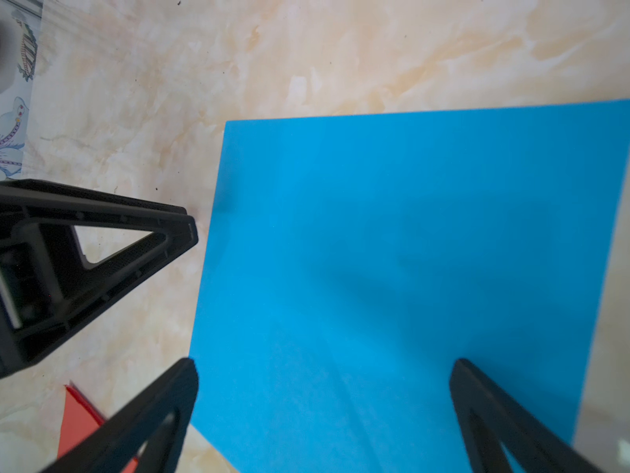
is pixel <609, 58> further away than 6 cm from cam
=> Yes
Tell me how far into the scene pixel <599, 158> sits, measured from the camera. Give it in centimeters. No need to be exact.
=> Roughly 8 cm
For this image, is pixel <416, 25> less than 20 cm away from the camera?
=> Yes
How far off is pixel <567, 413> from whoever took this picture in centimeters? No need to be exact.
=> Roughly 8 cm
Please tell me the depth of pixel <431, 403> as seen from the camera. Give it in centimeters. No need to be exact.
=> Roughly 10 cm
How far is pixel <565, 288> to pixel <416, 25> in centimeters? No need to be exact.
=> Roughly 11 cm
